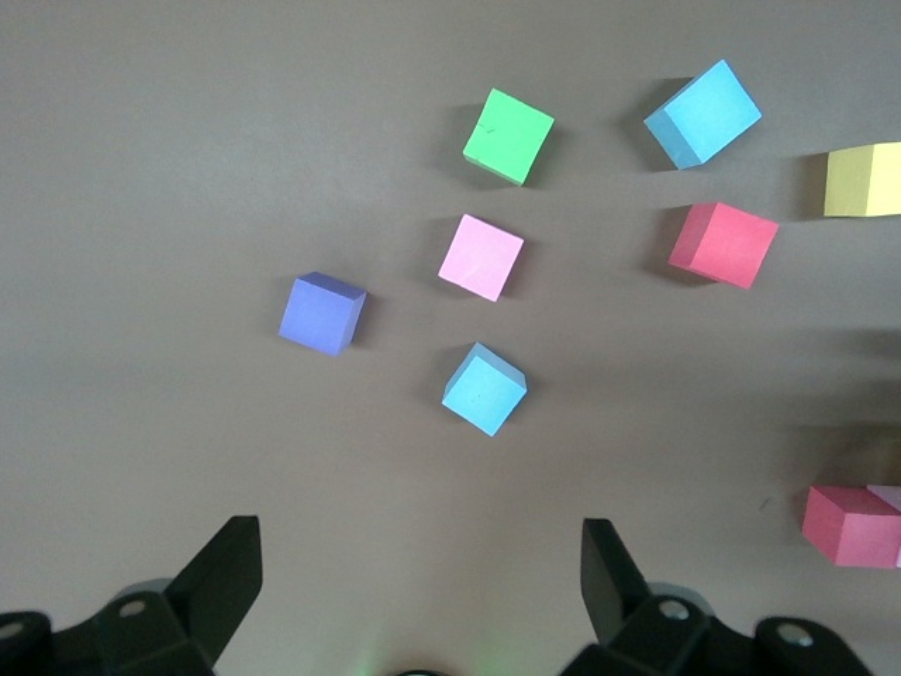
[request] Exchanging the green cube near 511,130 with the pale yellow foam cube near 865,172, does the green cube near 511,130 travel toward the image's left or right side? Answer in JSON.
[reply] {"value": "right"}
[request] In image coordinates where x increases rightward, what sign, negative or positive, does the horizontal displacement from the green cube near 511,130 to the light blue block near 711,111 have? Answer in JSON.
[reply] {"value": "positive"}
[request] In the picture, if the light blue block near 711,111 slid a little to the right, would the sideways gap between the light blue block near 711,111 and the pale yellow foam cube near 865,172 widen? Answer in JSON.
[reply] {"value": "no"}
[request] To put the pink block near 724,242 at the image centre by turning the camera, should the camera turn right or left? Answer in JSON.
[reply] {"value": "right"}
[request] Suppose another picture is butted against this photo's left edge. Is the pink block near 724,242 nearer that shared border than the opposite edge? Answer in JSON.
[reply] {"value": "no"}
